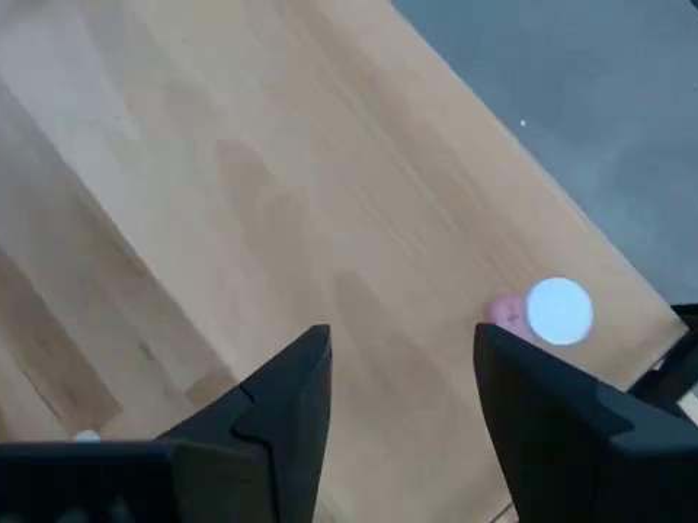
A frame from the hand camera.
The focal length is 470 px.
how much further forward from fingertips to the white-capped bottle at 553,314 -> roughly 0.073 m
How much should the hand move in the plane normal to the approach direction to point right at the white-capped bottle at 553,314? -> right 0.064 m, down 0.030 m
